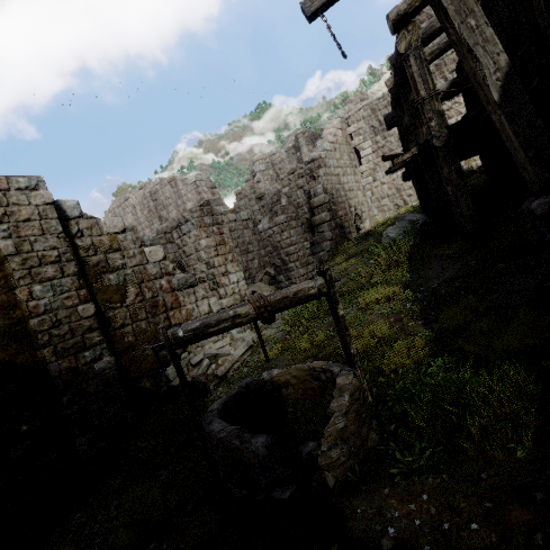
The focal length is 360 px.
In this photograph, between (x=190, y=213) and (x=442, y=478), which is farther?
(x=190, y=213)

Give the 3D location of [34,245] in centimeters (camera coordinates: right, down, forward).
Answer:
(-510, -61, 740)

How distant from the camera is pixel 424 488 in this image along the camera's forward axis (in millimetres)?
3002

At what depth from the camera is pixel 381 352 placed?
554 cm

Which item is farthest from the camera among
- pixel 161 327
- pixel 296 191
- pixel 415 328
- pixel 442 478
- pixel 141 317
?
pixel 296 191

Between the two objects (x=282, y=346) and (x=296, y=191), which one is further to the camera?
(x=296, y=191)

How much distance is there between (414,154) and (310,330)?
16.0ft

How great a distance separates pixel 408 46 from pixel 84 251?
8.61 m

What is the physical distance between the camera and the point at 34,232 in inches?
294

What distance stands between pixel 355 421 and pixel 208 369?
240 inches

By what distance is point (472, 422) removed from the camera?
3.22 m

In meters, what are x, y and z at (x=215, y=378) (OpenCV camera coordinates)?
(-1.50, 2.61, 8.82)

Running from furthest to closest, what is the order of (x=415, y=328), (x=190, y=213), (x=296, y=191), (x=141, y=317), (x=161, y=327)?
(x=296, y=191) > (x=190, y=213) > (x=141, y=317) > (x=415, y=328) > (x=161, y=327)

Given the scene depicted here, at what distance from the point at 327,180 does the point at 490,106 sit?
15654mm

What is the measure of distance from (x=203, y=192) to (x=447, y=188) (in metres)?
19.2

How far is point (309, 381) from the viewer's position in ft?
16.4

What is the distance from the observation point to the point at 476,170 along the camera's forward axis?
63.2 ft

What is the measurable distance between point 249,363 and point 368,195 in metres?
17.8

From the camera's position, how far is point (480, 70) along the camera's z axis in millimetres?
4316

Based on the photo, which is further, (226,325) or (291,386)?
(291,386)

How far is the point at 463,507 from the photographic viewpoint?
267 cm

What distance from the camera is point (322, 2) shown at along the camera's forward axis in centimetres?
459

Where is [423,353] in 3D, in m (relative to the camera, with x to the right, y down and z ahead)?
(2.05, 1.10, 5.06)
